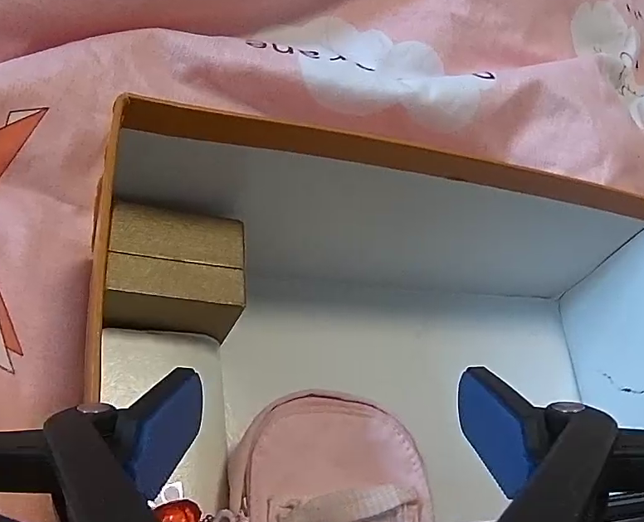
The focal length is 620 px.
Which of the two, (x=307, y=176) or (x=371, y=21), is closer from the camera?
(x=307, y=176)

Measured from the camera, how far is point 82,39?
1.022ft

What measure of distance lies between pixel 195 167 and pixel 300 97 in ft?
0.452

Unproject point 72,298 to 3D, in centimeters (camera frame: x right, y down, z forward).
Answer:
(-11.4, 1.8, 26.6)

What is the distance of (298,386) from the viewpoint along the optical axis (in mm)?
301

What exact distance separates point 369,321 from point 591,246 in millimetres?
139

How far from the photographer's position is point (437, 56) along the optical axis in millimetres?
418

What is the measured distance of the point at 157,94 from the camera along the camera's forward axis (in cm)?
33.0

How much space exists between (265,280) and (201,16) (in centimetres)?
16.7

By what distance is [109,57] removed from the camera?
313 millimetres

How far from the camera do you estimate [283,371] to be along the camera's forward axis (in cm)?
30.2

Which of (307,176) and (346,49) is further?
(346,49)

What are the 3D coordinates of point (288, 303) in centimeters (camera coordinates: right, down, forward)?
(-1.8, 2.2, 32.3)

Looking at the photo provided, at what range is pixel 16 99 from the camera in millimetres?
274

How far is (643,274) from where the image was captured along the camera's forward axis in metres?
0.329

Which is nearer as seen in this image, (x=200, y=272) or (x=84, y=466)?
(x=84, y=466)

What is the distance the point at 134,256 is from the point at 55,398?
70 mm

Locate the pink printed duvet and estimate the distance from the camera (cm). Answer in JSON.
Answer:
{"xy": [80, 12], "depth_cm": 30.3}
